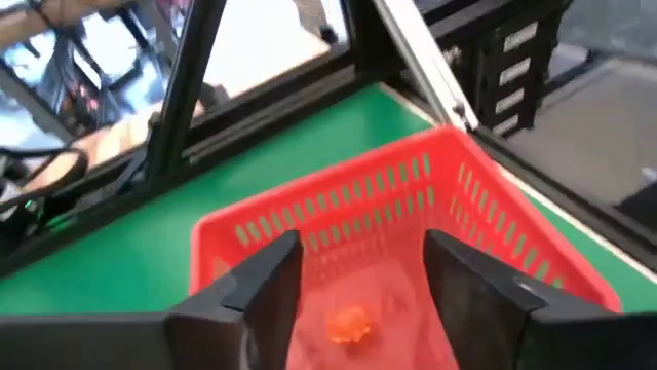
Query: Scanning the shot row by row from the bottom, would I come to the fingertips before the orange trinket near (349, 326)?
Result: no
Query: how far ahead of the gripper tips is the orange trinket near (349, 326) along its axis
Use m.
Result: 0.033 m
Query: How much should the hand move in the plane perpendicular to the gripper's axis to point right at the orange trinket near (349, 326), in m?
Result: left: 0.002 m, down: 0.064 m
